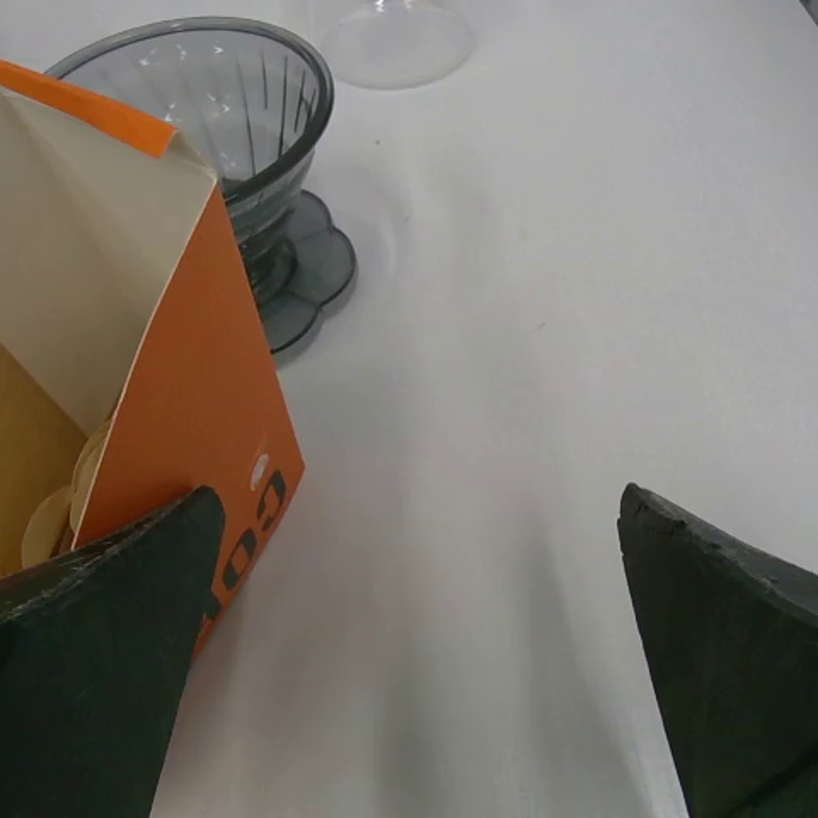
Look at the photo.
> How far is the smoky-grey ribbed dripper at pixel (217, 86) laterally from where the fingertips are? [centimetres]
left 7.7
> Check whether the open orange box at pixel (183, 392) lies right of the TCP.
No.
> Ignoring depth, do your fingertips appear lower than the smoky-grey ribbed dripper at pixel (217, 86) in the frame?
Yes.
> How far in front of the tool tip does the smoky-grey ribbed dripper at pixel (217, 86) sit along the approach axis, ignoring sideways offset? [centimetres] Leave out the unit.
17.0
